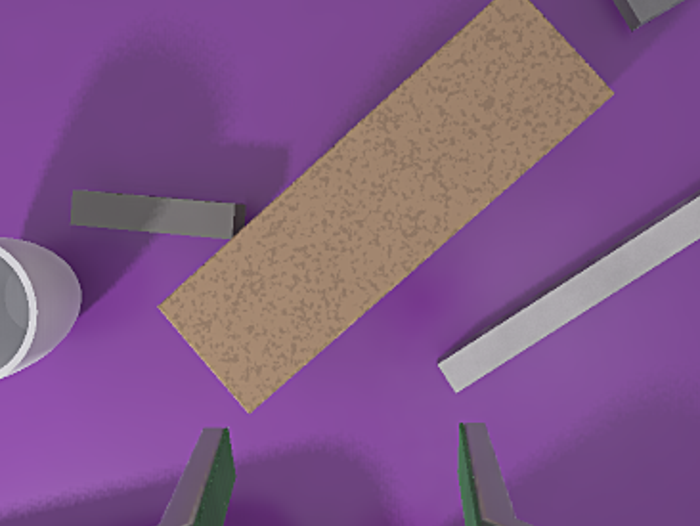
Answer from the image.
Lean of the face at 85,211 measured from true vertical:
90°
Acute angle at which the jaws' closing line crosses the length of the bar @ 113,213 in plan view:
6°
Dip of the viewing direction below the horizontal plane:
81°
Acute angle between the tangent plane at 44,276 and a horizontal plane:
87°
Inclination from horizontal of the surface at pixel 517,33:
0°
